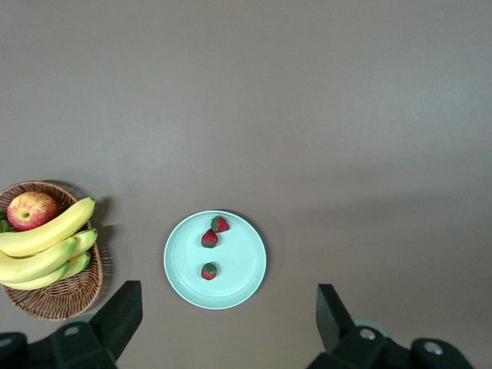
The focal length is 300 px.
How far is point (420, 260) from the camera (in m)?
0.598
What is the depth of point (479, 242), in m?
0.594
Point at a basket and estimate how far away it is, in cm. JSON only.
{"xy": [65, 299], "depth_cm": 60.2}
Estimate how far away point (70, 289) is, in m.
0.603
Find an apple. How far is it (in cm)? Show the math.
Location: (31, 209)
Opposite edges: (23, 193), (39, 225)
Span in pixels = sqrt((39 - 23)^2 + (225 - 193)^2) = 36 px
True span: about 6.4 cm
Depth = focal length * true span / span in pixels = 300 * 6.4 / 36 = 53.3 cm
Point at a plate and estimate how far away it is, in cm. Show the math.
Location: (238, 255)
Opposite edges: (164, 259), (266, 259)
Span in pixels = 266 - 164 = 102 px
True span: about 19.9 cm
Depth = focal length * true span / span in pixels = 300 * 19.9 / 102 = 58.5 cm
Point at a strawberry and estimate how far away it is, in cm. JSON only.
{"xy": [219, 224], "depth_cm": 56.6}
